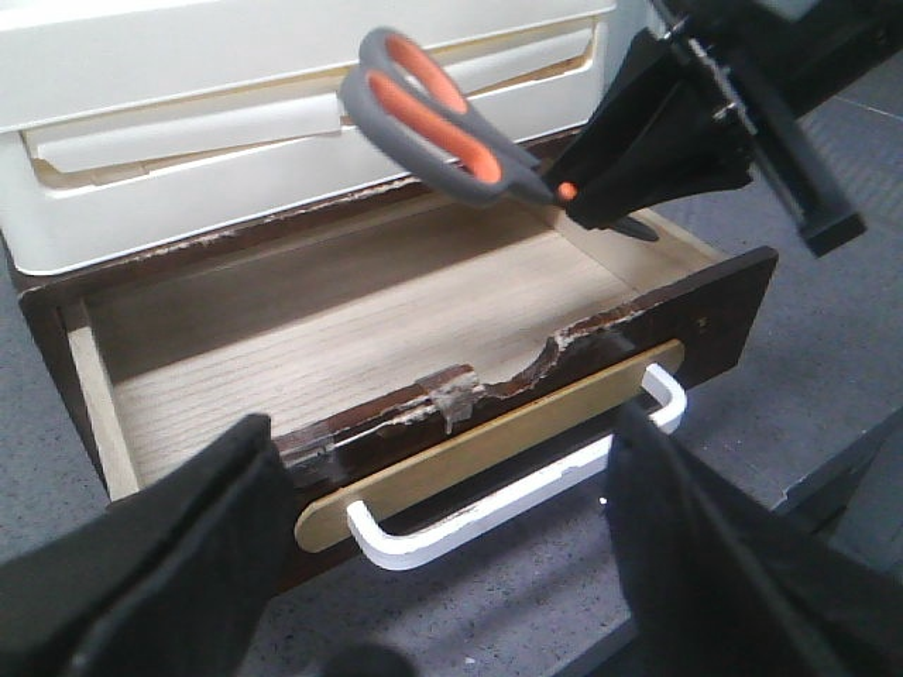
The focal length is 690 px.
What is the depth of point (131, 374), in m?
0.379
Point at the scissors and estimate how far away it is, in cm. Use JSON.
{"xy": [415, 116], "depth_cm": 25.5}
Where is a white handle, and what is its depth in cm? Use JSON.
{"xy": [397, 553], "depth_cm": 25.4}
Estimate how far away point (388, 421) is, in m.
0.262
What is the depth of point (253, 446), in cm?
9.9
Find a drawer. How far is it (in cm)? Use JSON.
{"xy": [405, 327], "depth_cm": 41.1}
